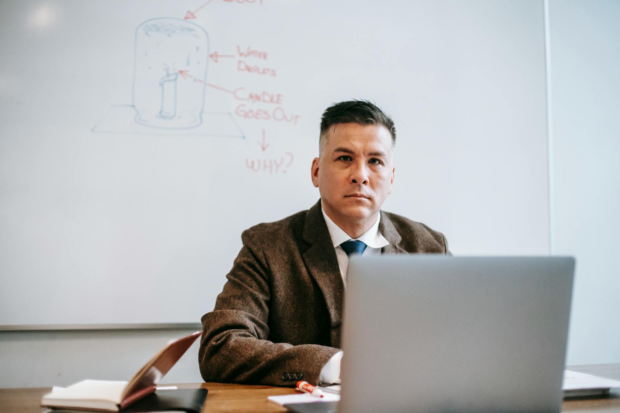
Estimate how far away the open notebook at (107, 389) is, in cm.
76.7
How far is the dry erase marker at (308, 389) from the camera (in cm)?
89.7
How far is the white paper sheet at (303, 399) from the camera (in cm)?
83.4
